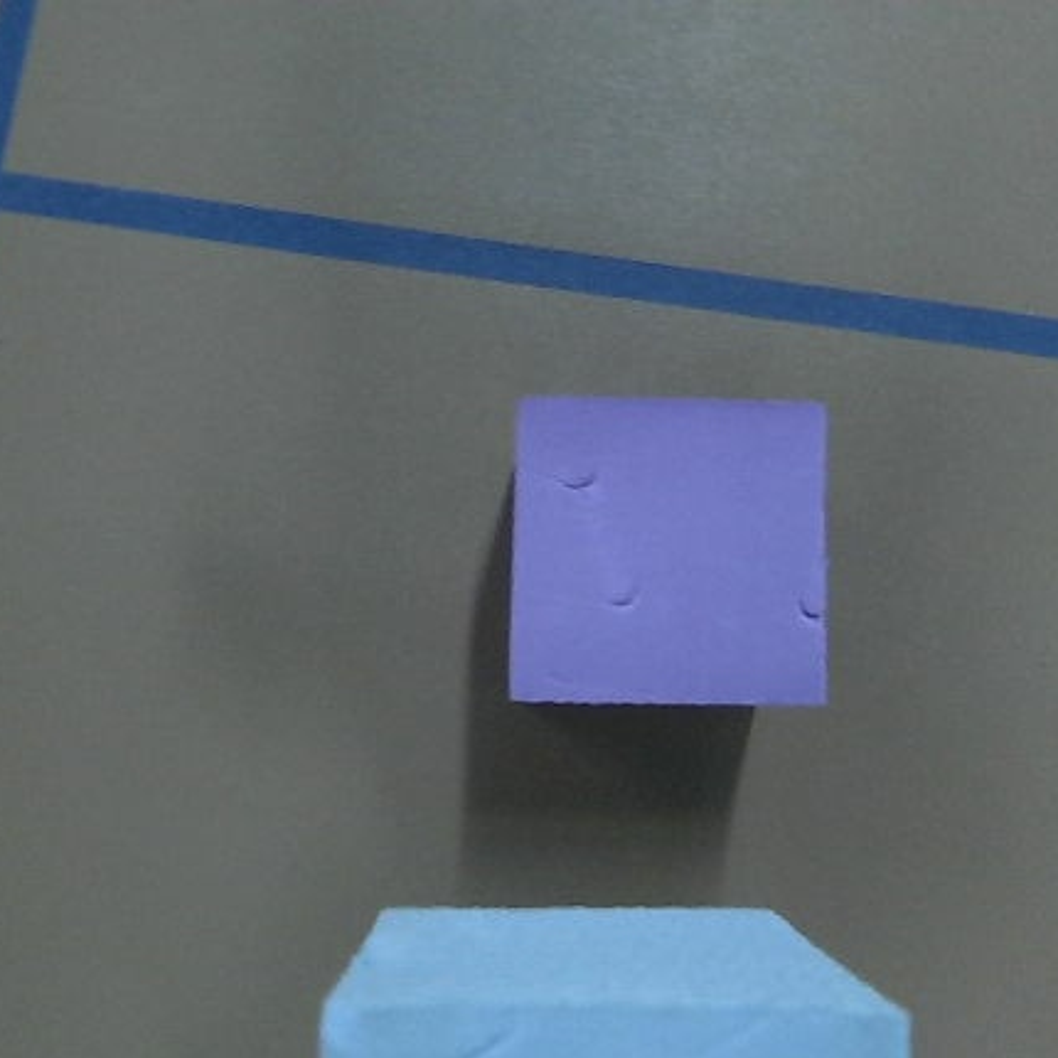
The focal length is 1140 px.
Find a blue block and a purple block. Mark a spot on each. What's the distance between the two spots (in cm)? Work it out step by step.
Blue block: at (611, 1044), depth: about 11.4 cm
Purple block: at (668, 552), depth: about 20.5 cm
Difference in the image plane: about 5.6 cm
Depth difference = 20.5 - 11.4 = 9.1 cm
Distance = sqrt(difference in the image plane^2 + depth difference^2) = sqrt(5.6^2 + 9.1^2) = 10.7 cm
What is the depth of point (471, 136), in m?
0.282
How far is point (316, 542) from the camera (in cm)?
27.2
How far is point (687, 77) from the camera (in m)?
0.280
